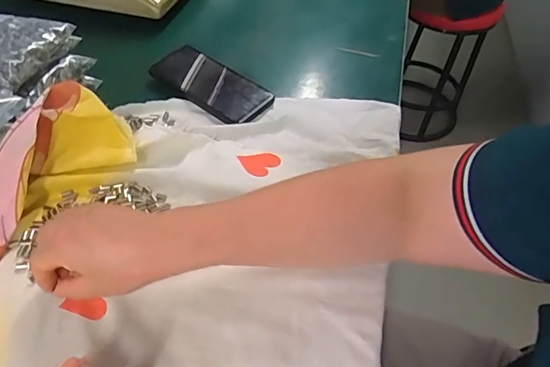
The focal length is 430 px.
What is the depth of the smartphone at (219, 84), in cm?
56.2
